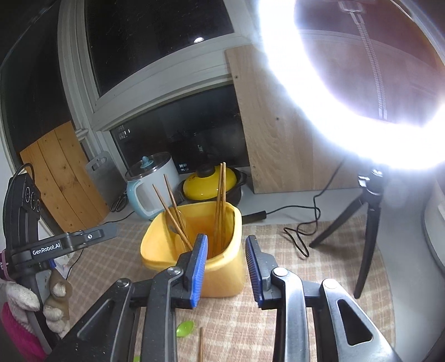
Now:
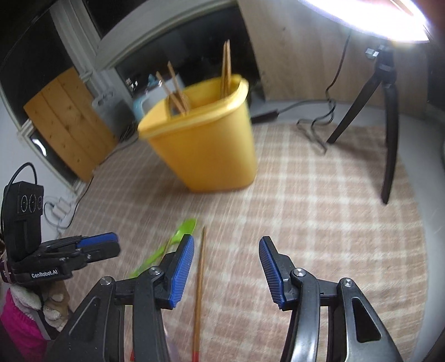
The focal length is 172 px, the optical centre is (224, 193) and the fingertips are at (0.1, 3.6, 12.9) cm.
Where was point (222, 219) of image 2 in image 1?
[216, 322]
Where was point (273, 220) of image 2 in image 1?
[258, 324]
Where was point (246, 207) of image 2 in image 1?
[236, 313]
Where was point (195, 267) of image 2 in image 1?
[196, 352]
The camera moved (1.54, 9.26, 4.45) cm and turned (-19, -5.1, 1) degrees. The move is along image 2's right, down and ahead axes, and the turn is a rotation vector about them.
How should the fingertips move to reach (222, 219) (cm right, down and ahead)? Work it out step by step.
Match in image 1: (216, 322)
Lens distortion: too large to triangulate
Estimated depth ≈ 24.2 cm
Right of the camera = (x - centre x) * depth / focal length = (222 - 224) * 24.2 / 172 = -0.3 cm
Down from the camera = (y - centre y) * depth / focal length = (219 - 193) * 24.2 / 172 = 3.7 cm
From the fingertips = (right, down, depth) - fingertips = (-0.3, 3.7, 24.2) - (0.1, 3.6, 12.9) = (-0.4, 0.1, 11.3) cm
Is that point where the fingertips would close? no
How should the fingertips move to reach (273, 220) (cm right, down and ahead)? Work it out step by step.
Match in image 1: (258, 324)
Lens distortion: too large to triangulate
Estimated depth ≈ 21.6 cm
Right of the camera ≈ 6.4 cm
Down from the camera ≈ 3.4 cm
From the fingertips = (right, down, depth) - fingertips = (6.4, 3.4, 21.6) - (0.1, 3.6, 12.9) = (6.3, -0.2, 8.7) cm
Is that point where the fingertips would close? no
